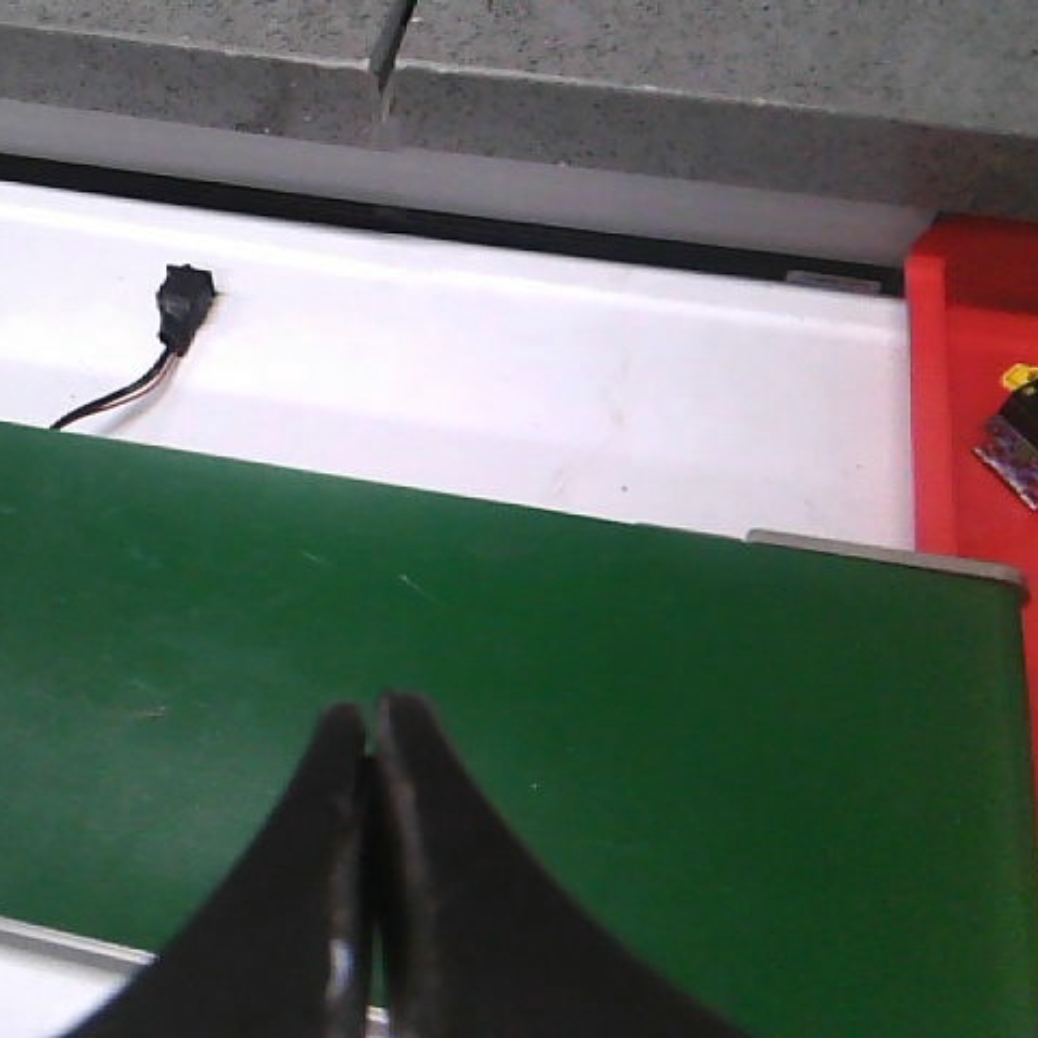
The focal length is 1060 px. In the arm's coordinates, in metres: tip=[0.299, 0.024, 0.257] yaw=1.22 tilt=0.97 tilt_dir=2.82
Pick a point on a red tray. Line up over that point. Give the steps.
Red tray: at (985, 280)
Where the gripper would land: (424, 1035)
Gap right in the picture: about 0.234 m
Gap up in the picture: about 0.272 m
Picture right, in the arm's axes = (cos(yaw), sin(yaw)) = (cos(1.22), sin(1.22)) = (0.344, 0.939)
Picture up, in the arm's axes = (-sin(yaw), cos(yaw)) = (-0.939, 0.344)
Move = gap right * picture right + gap up * picture up = 0.234 * (0.344, 0.939) + 0.272 * (-0.939, 0.344) = (-0.175, 0.313) m
Goal = tip + move = (0.299, 0.024) + (-0.175, 0.313) = (0.124, 0.337) m
Distance to move = sqrt((-0.175)^2 + 0.313^2) = 0.359 m
Lined up to begin with (within 0.02 m)? 0.359 >= 0.02, so no
